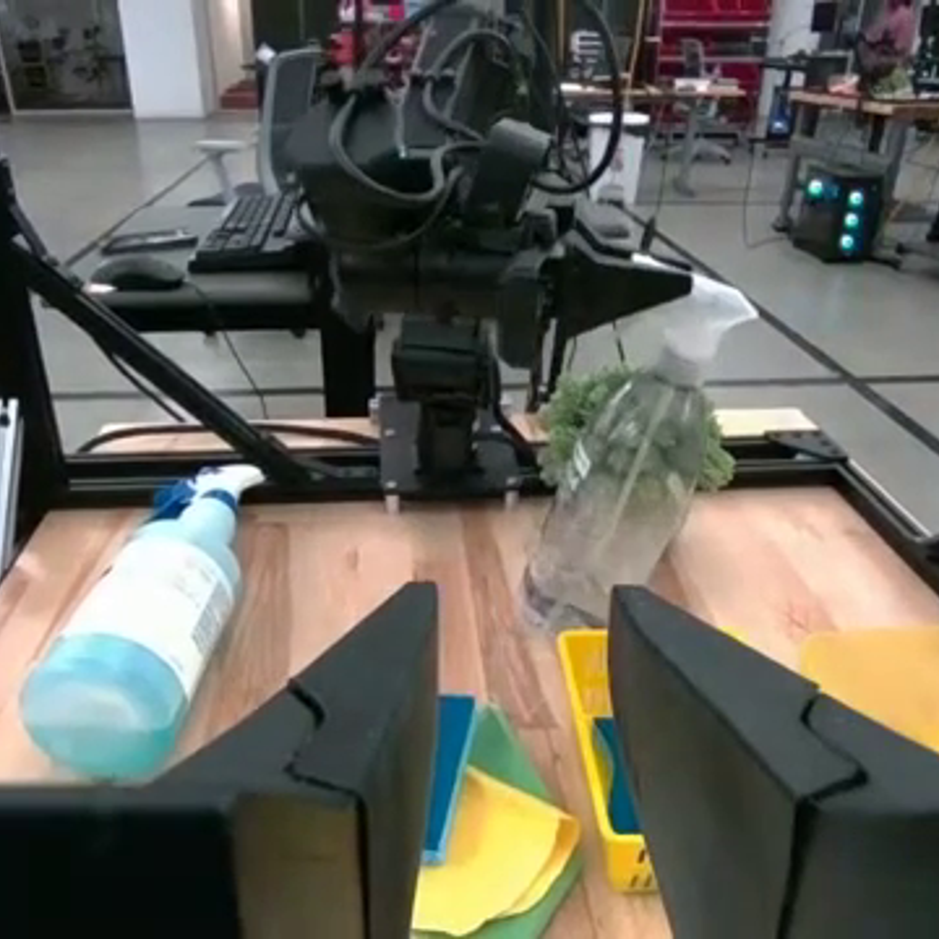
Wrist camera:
the yellow cloth at <512, 843> up/down from approach axis (gripper frame) ... Down: 27.5 cm.
forward TCP travel left to the yellow cloth at <512, 843> ... 24.6 cm.
left or right from the gripper to the small white bottle at <113, 679> ... Left.
the small white bottle at <113, 679> above/below tool axis (wrist cam) ... Down: 21.0 cm.
